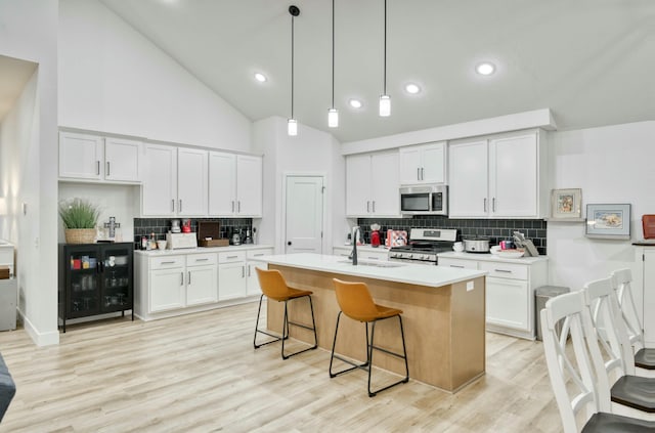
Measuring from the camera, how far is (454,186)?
5.55m

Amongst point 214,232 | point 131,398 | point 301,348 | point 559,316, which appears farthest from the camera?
point 214,232

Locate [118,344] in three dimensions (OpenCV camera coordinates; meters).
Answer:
(-2.23, 1.37, 4.38)

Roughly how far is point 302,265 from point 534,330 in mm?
2743

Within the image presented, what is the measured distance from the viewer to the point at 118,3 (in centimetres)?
529

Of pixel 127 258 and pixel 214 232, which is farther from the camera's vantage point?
pixel 214 232

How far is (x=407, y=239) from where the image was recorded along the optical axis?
20.9 feet

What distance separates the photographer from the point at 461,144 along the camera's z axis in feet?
17.9

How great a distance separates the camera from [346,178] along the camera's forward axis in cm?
704

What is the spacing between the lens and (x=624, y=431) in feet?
5.35

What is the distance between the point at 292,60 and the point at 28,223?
370cm

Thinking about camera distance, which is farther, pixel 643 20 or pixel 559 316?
pixel 643 20

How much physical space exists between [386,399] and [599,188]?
139 inches

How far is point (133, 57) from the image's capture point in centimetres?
570

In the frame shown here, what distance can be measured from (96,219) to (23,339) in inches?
62.7

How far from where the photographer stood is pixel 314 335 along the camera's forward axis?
4.28 m

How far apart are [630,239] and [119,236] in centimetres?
620

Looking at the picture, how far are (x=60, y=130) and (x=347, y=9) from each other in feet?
11.7

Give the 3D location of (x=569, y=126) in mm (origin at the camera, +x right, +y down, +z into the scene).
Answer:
(2835, -1055, 4805)

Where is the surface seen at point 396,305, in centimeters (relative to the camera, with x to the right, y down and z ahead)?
(60, 77, 357)

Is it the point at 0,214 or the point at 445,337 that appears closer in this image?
the point at 445,337

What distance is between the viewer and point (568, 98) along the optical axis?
4414 millimetres

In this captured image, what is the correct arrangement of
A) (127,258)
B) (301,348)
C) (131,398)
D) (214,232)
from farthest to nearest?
(214,232), (127,258), (301,348), (131,398)
